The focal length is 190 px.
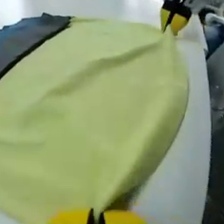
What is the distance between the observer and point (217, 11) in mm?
1401

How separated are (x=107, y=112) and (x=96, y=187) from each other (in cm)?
7.6

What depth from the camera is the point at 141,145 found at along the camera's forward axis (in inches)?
5.90

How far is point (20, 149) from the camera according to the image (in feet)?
0.489

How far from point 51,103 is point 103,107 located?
5.5 cm

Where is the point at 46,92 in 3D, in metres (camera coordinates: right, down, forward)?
(-0.072, -0.023, 0.196)

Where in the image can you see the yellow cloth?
(69, 118)

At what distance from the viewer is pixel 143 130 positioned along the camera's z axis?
16.2 centimetres

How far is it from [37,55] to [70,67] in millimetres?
73

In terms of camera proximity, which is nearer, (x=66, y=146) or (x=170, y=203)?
(x=170, y=203)

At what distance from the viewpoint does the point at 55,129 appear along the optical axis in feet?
0.542

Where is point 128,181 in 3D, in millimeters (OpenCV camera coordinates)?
(13, 51, 130)

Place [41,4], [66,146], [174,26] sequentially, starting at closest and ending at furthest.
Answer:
[66,146]
[174,26]
[41,4]

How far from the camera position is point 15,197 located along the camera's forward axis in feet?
0.391

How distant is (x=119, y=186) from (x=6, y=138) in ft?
0.377

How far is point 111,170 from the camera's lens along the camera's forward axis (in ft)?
0.452

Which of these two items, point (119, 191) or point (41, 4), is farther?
point (41, 4)

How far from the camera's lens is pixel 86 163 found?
0.470 feet
